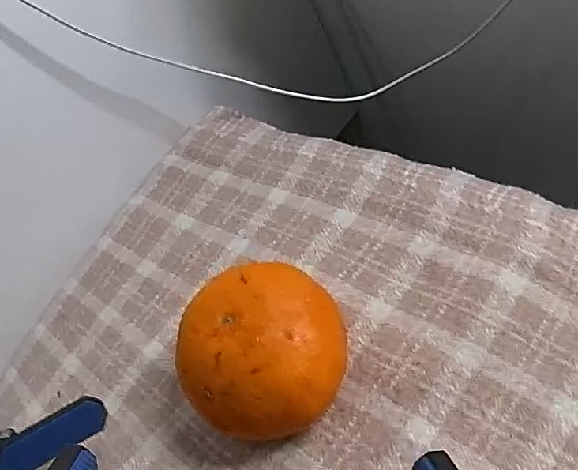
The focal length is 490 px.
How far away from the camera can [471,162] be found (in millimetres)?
437

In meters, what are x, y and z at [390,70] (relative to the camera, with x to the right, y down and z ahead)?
(0.094, -0.154, 0.426)

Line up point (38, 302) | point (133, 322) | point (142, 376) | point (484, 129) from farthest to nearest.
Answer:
point (484, 129), point (38, 302), point (133, 322), point (142, 376)

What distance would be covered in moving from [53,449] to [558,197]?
1.374ft

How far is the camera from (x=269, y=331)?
173 millimetres

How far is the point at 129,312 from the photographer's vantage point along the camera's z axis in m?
0.280

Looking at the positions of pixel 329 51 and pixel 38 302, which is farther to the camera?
pixel 329 51

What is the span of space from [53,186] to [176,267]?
0.354 ft

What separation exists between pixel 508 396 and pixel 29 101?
310 mm

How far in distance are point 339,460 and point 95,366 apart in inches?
6.34

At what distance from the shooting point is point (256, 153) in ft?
1.042

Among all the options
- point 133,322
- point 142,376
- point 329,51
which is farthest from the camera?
point 329,51

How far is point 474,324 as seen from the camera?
19.5cm

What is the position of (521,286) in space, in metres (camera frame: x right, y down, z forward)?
(0.102, 0.019, 0.196)

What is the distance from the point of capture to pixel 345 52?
44.7 centimetres

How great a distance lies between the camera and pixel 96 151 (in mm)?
320

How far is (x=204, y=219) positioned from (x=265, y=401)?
0.518 ft

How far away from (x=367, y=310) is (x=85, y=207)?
216 mm

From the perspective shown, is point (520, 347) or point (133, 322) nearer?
point (520, 347)

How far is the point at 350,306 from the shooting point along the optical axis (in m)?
0.225

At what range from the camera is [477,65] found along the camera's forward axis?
34.7 centimetres

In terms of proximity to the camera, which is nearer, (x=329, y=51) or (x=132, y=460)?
(x=132, y=460)

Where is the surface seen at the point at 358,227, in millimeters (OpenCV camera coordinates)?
(36, -4, 251)
